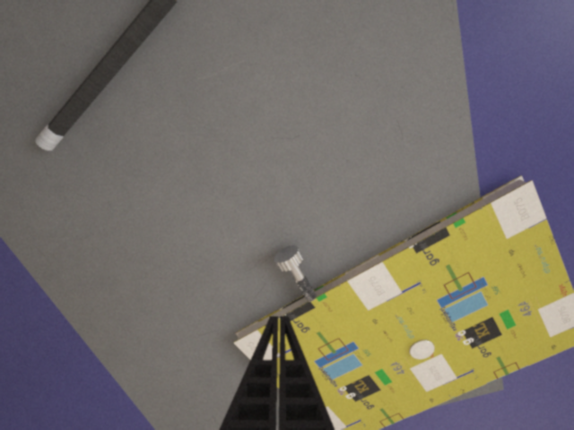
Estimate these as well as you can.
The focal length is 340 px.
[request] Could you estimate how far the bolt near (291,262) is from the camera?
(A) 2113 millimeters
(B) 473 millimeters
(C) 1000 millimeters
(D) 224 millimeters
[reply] D
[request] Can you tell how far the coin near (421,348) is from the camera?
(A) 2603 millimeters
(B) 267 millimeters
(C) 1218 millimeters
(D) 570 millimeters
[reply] B
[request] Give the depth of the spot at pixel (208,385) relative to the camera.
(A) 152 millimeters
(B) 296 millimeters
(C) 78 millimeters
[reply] B
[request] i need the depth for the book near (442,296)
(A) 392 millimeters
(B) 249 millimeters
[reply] B
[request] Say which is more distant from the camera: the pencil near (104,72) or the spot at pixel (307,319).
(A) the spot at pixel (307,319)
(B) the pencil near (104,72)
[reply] A
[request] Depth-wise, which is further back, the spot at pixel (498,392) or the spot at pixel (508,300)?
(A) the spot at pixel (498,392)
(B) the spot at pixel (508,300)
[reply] A
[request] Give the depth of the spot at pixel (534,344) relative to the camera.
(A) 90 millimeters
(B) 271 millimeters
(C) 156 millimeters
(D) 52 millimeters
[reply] B
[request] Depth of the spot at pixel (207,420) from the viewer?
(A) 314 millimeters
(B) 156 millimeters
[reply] A
